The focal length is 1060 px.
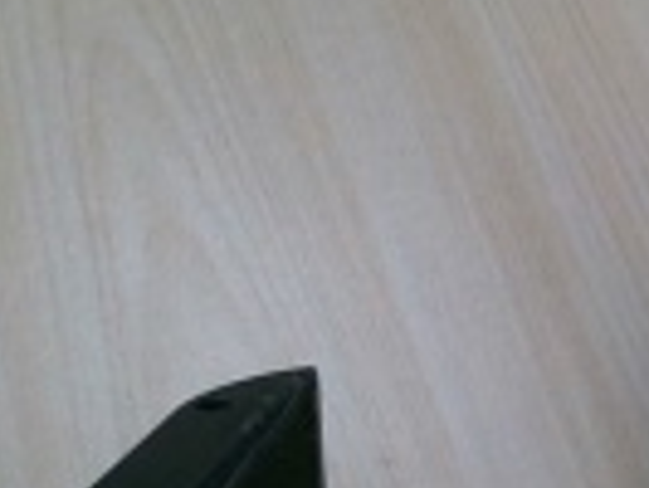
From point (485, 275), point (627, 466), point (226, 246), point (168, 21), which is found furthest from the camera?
point (168, 21)

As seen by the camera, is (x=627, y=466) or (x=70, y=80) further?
(x=70, y=80)

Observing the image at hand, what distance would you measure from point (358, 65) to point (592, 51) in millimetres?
46

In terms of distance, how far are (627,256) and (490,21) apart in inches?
2.18

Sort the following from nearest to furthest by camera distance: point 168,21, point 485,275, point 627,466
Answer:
1. point 627,466
2. point 485,275
3. point 168,21

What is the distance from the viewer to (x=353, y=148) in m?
0.209

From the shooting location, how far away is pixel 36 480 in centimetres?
20.8

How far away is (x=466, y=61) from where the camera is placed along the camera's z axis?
0.206 metres

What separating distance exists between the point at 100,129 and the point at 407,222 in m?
0.068

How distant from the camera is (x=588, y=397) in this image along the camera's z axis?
17.5 centimetres

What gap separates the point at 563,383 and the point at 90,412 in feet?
0.288

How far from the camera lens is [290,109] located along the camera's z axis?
0.216 m

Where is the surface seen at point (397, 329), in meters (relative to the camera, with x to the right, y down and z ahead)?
(0.013, 0.015, 0.193)

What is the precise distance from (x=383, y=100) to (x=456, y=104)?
1.5 cm

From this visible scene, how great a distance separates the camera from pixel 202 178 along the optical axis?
0.218 m

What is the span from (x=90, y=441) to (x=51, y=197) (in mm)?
51

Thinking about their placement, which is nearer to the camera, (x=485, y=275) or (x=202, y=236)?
(x=485, y=275)

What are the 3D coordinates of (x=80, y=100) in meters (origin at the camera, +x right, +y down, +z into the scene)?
(-0.046, -0.028, 0.235)

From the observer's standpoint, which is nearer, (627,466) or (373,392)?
(627,466)

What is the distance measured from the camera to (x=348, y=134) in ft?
0.689

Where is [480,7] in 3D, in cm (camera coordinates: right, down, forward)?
(3.0, -4.6, 20.9)

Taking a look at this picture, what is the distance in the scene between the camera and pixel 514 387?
181 mm

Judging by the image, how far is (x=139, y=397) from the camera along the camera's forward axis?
0.207 metres
